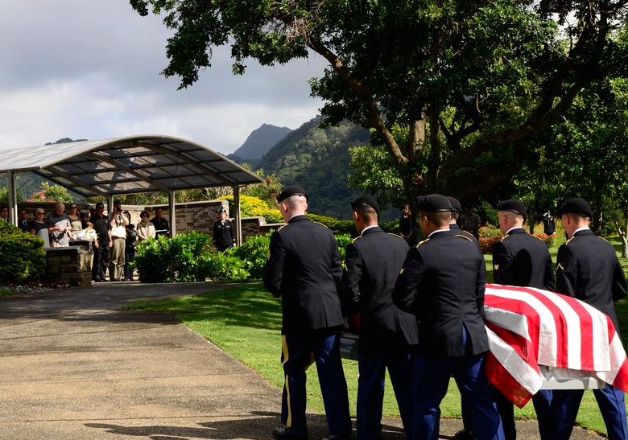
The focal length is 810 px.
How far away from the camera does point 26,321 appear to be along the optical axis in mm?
12976

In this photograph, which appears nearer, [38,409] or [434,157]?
[38,409]

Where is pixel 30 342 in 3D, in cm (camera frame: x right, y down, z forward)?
(-381, 165, 1102)

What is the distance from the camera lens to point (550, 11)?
17475 mm

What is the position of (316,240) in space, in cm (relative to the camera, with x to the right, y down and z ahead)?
(2, 17, 656)

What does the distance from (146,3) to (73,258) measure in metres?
6.10

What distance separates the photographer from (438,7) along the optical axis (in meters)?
14.6

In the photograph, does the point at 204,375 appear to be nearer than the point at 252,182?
Yes

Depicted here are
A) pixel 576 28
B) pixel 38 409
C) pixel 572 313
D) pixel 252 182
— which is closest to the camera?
pixel 572 313

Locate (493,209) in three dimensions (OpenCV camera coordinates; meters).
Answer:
(11.62, -0.68, 51.86)

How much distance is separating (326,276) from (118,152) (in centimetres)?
1682

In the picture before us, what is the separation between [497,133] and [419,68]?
3.83 meters

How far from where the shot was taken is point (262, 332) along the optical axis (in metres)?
12.7

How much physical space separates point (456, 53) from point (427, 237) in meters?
10.4

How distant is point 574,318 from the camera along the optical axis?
5832 mm

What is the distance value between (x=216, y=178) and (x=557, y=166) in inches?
566

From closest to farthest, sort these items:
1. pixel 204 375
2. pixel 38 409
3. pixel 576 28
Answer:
pixel 38 409 → pixel 204 375 → pixel 576 28

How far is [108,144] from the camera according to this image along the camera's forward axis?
20.2 metres

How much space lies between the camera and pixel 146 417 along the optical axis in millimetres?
7097

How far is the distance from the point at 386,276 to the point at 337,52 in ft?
43.5

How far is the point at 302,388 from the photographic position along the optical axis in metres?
6.51

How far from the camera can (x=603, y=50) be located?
17798mm

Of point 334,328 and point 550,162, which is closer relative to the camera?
point 334,328
